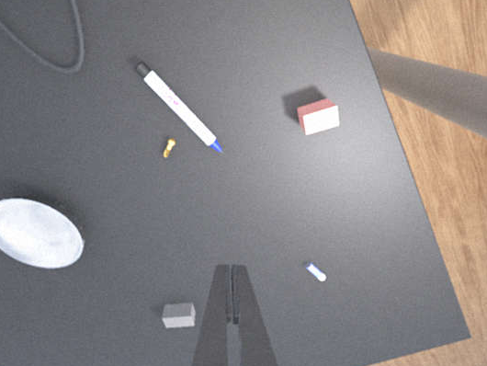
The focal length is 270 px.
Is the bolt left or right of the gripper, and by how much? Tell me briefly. Approximately 68 mm left.
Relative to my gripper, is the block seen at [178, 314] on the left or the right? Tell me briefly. From what I can see, left.
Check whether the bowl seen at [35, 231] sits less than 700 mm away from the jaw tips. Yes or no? Yes
